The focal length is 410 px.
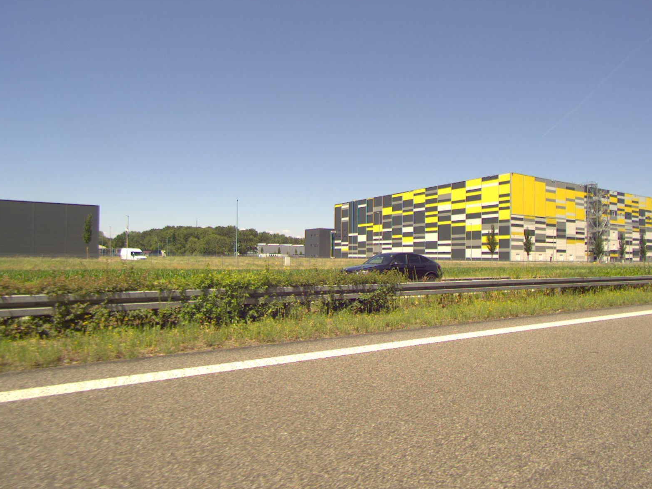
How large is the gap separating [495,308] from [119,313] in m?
8.10

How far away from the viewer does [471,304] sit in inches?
405

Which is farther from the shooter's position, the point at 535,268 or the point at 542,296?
the point at 535,268

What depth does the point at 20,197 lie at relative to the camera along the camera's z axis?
6358 cm

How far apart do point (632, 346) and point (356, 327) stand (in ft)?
14.4

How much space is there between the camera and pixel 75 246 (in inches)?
2669

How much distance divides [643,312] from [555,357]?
21.4 feet

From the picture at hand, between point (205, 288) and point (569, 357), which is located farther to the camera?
point (205, 288)

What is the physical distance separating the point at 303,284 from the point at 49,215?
73309 mm

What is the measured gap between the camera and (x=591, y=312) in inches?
404

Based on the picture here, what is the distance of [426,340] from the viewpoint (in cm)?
672

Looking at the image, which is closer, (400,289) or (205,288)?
(205,288)

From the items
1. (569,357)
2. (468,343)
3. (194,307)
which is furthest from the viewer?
(194,307)

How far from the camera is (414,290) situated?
1039cm

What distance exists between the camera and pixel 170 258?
60.2 metres

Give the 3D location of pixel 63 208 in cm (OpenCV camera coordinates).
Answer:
(-4431, -584, 6686)

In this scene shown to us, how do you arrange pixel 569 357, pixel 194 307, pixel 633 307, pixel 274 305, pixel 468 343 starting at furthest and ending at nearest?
pixel 633 307 > pixel 274 305 > pixel 194 307 > pixel 468 343 > pixel 569 357

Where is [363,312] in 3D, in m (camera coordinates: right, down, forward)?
(0.74, 1.29, 8.11)

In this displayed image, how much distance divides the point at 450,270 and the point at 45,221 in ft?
241

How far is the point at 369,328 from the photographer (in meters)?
7.58

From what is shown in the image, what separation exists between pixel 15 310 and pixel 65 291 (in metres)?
0.67

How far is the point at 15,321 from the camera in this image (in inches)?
255

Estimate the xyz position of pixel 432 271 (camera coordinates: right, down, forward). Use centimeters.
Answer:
(297, 71, 1158)
